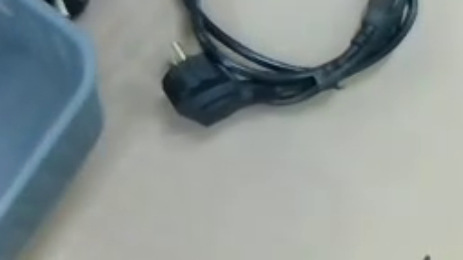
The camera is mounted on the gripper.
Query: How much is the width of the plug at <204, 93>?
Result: 0.046 m
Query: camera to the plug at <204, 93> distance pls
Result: 0.380 m
